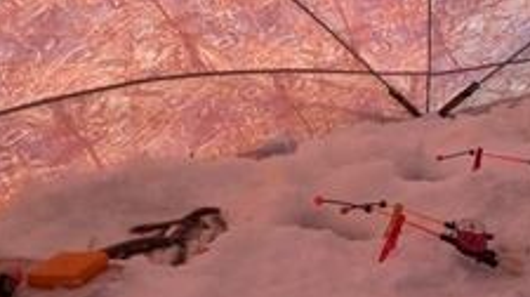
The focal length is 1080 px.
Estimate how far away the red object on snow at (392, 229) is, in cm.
193.8
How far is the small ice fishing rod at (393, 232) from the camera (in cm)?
195.2
